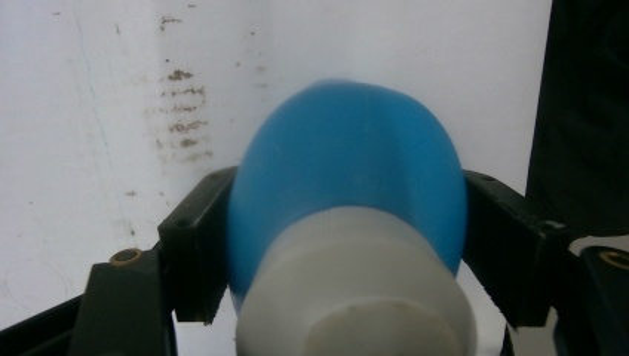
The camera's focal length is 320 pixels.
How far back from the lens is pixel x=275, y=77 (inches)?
8.4 inches
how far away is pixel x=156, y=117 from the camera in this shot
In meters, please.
0.223 meters
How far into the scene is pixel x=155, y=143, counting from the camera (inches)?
9.0 inches
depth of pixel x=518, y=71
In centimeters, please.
21.0 centimeters
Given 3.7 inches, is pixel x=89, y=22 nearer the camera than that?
no
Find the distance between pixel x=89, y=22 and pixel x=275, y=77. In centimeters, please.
12.5 centimeters
